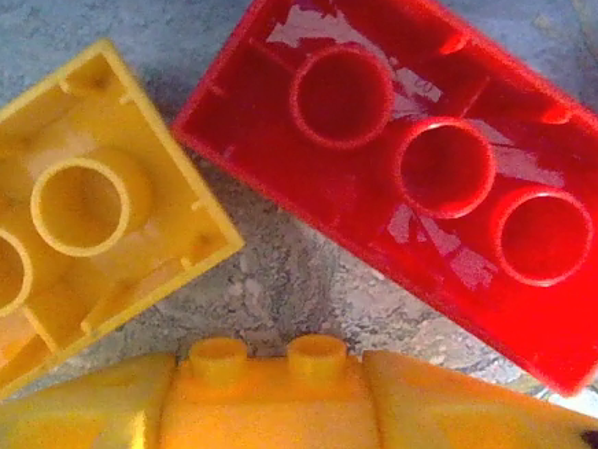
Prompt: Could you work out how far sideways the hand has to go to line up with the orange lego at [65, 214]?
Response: For the orange lego at [65, 214]: 28 mm to the left.

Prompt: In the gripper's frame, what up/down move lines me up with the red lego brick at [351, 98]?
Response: The TCP, moving up or down in the end effector's frame to center on the red lego brick at [351, 98], needs to go 48 mm up.

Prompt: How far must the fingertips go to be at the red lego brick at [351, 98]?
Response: 51 mm, roughly.

